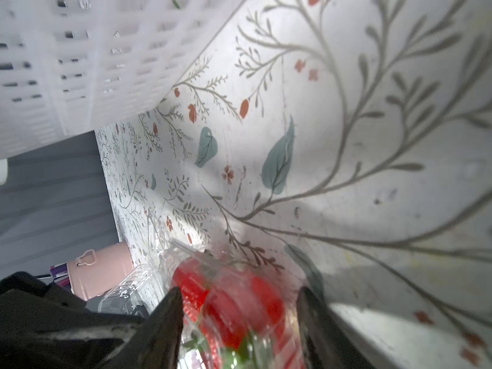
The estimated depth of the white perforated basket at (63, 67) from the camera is 77 millimeters.
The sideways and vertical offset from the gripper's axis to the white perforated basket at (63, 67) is 67 millimeters left and 89 millimeters up.
